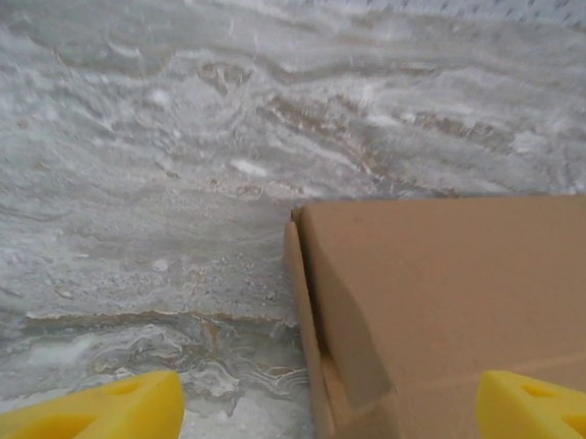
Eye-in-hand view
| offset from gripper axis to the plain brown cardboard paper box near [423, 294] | right by 51 mm / down by 44 mm |
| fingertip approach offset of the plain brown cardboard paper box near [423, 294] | 112 mm |
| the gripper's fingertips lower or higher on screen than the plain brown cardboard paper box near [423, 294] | lower |
